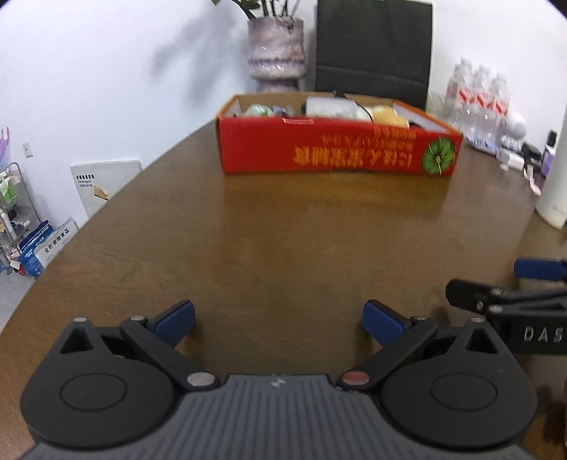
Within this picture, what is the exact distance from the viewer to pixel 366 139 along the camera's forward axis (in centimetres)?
28.1

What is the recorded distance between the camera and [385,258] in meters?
0.194

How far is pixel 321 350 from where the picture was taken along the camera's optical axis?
0.136 meters

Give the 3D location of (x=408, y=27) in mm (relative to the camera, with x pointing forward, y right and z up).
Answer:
(369, 263, 433)

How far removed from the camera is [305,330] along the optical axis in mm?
147

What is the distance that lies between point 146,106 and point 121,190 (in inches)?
21.80

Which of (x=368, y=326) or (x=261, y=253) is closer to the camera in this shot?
(x=368, y=326)

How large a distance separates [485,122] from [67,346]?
827 mm

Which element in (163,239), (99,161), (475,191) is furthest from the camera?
(99,161)

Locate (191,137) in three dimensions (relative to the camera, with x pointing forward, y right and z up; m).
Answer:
(0.446, -0.163, 0.182)

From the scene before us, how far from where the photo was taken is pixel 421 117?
36.9 cm

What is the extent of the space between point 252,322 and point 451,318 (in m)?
0.132

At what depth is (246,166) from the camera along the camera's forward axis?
11.72 inches

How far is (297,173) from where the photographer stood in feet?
1.019

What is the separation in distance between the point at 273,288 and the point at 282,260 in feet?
0.089

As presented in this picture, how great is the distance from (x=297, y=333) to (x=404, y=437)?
4.34 inches

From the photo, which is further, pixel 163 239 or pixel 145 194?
pixel 145 194

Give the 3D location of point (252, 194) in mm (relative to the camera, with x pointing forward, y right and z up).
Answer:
(272, -29, 44)

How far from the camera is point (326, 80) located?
48.2 cm

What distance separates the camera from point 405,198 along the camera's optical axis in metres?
0.270

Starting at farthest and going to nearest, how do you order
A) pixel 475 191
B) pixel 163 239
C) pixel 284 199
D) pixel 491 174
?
pixel 491 174 > pixel 475 191 > pixel 284 199 > pixel 163 239

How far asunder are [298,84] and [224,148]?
14.07 inches
